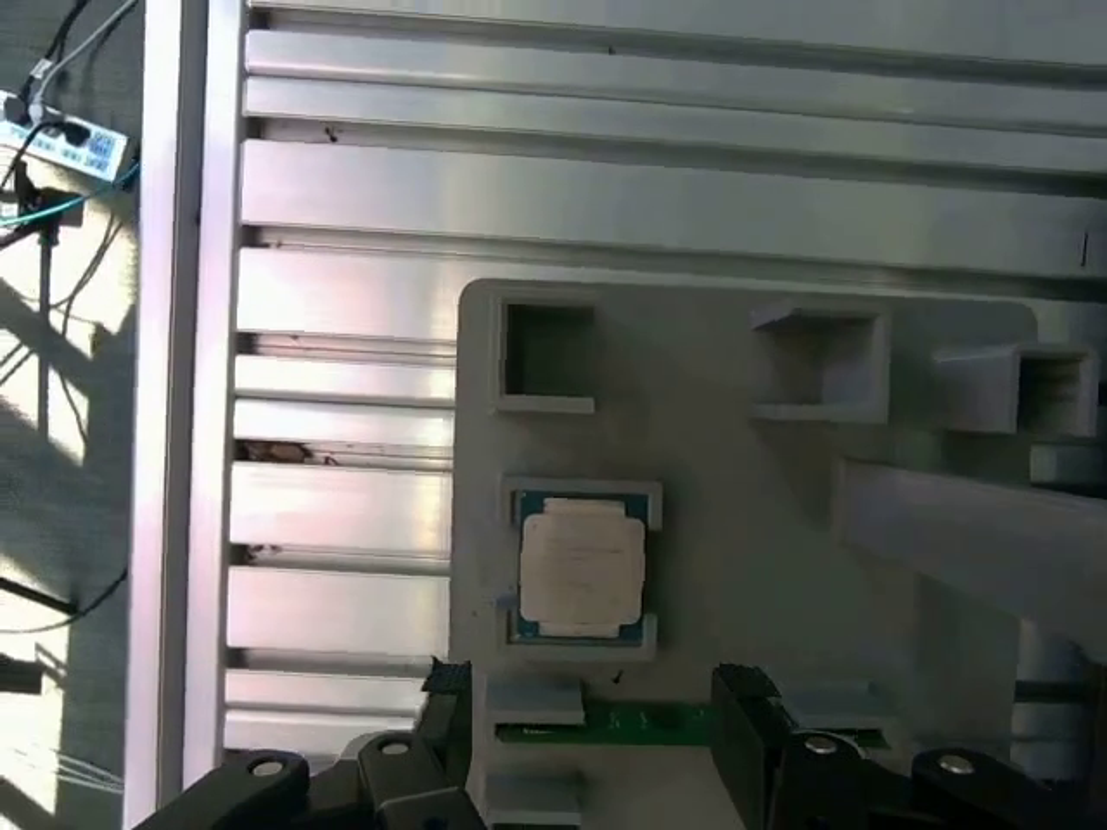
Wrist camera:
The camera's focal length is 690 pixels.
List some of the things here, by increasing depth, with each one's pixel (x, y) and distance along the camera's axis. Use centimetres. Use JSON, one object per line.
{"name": "green RAM module", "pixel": [606, 721], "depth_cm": 24.3}
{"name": "white power strip", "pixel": [102, 156], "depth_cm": 102.7}

